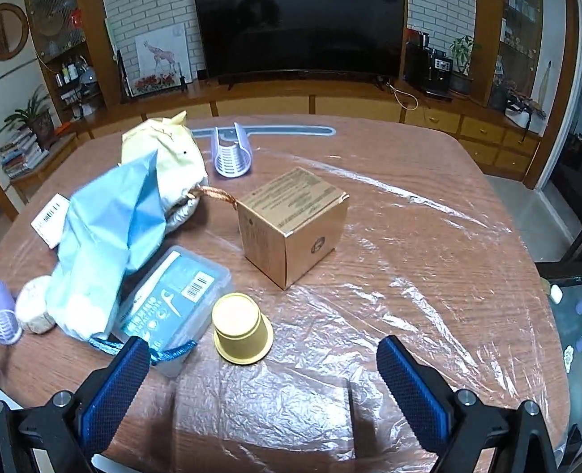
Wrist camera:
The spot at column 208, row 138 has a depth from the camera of 14.3 inches.
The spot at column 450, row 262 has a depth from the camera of 8.3 inches.
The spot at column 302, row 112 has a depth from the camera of 60.8 inches.
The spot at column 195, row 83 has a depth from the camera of 67.3 inches.
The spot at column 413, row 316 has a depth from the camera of 7.0 inches.
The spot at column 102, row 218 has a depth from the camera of 5.9 inches.
